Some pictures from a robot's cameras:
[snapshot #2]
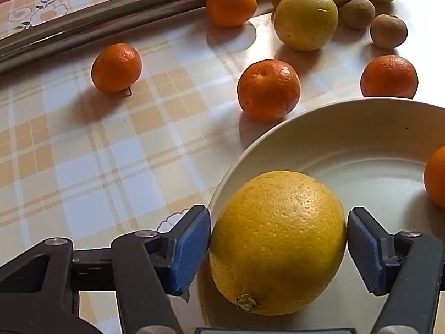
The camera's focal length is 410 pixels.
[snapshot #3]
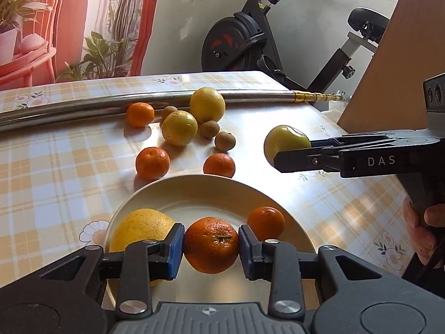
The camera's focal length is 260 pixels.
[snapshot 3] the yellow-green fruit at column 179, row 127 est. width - 4.8cm.
